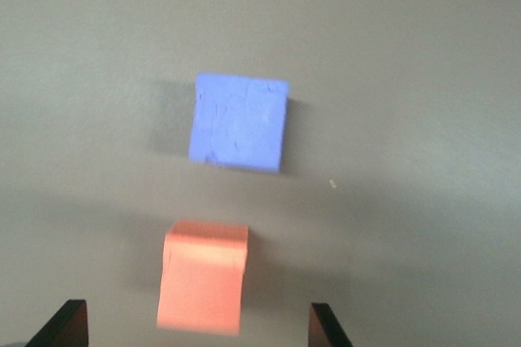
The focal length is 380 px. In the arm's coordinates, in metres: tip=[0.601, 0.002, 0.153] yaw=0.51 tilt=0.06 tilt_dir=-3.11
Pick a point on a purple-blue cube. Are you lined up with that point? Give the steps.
Purple-blue cube: at (237, 131)
Spot straight below the gripper: (214, 264)
Offset right in the image ≈ 0.016 m
Offset up in the image ≈ 0.091 m
Image right, in the arm's axes = (cos(yaw), sin(yaw)) = (cos(0.51), sin(0.51)) = (0.873, 0.488)
Image up, in the arm's axes = (-sin(yaw), cos(yaw)) = (-0.488, 0.873)
Move = offset right · image right + offset up · image up = 0.016 · (0.873, 0.488) + 0.091 · (-0.488, 0.873) = (-0.030, 0.087) m
Goal = tip + move = (0.601, 0.002) + (-0.030, 0.087) = (0.571, 0.089) m
Length of the move = √((-0.030)² + 0.087²) = 0.092 m
Lined up (within 0.02 m)? 0.092 ≥ 0.02, so no
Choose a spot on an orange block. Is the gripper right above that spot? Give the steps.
Orange block: at (205, 254)
Spot straight below the gripper: (214, 264)
Offset right in the image ≈ -0.006 m
Offset up in the image ≈ 0.007 m
Image right, in the arm's axes = (cos(yaw), sin(yaw)) = (cos(0.51), sin(0.51)) = (0.873, 0.488)
Image up, in the arm's axes = (-sin(yaw), cos(yaw)) = (-0.488, 0.873)
Move = offset right · image right + offset up · image up = -0.006 · (0.873, 0.488) + 0.007 · (-0.488, 0.873) = (-0.009, 0.003) m
Goal = tip + move = (0.601, 0.002) + (-0.009, 0.003) = (0.592, 0.005) m
Length of the move = √((-0.009)² + 0.003²) = 0.009 m
Lined up (within 0.02 m)? 0.009 < 0.02, so yes
